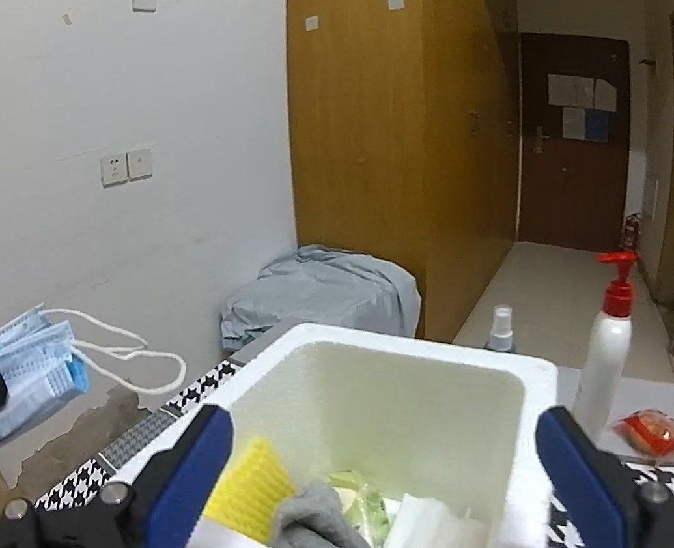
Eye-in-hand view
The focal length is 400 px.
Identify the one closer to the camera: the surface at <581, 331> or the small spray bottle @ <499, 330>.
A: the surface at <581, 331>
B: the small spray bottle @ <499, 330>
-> B
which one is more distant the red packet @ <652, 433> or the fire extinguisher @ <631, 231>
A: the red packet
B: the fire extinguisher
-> B
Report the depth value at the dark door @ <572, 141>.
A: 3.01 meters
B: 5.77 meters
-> A
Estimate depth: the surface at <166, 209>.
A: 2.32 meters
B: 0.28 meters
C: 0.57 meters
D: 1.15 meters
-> D
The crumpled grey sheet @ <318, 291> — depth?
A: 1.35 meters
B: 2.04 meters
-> A
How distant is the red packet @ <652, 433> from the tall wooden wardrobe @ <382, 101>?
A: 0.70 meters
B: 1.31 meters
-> B
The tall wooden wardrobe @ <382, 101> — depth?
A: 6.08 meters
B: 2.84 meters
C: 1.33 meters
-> C
